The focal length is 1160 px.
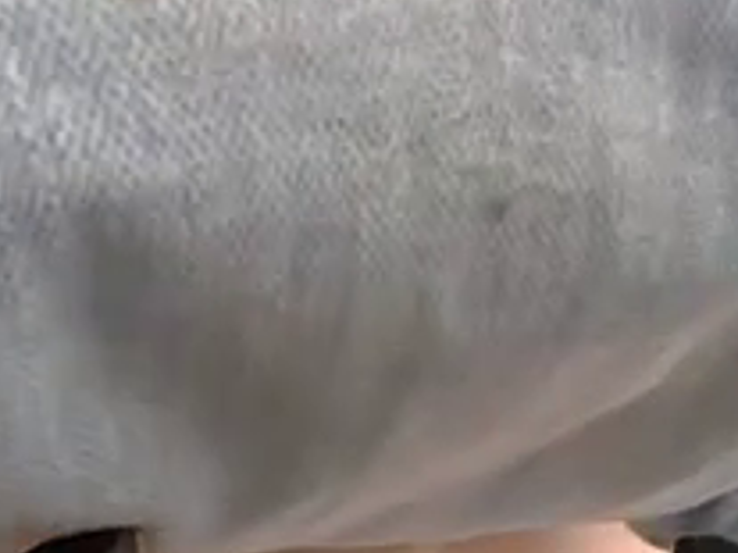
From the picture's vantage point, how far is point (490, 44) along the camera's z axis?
0.088 metres

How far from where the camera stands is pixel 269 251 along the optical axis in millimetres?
82

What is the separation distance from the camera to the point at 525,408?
10.4 centimetres

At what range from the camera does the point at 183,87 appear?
7.8 centimetres

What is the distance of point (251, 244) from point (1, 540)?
31mm

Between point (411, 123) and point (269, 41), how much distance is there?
1.2 cm

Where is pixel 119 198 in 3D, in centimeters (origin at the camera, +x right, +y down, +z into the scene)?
(-1.6, -0.5, 7.6)

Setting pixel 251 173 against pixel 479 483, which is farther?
pixel 479 483

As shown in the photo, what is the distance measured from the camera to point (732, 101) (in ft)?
0.319

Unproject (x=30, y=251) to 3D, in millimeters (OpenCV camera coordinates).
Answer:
(-22, -2, 75)

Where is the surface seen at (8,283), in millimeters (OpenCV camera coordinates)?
(-24, 0, 75)

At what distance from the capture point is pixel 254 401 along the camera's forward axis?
0.298 ft

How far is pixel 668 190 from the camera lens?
0.096m

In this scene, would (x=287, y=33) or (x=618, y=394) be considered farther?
(x=618, y=394)

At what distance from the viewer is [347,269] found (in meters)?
0.086

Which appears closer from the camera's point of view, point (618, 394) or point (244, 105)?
point (244, 105)

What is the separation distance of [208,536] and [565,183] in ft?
0.143

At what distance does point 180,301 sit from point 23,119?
17 millimetres

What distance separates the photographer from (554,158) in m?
0.091

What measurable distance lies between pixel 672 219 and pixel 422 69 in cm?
2.6
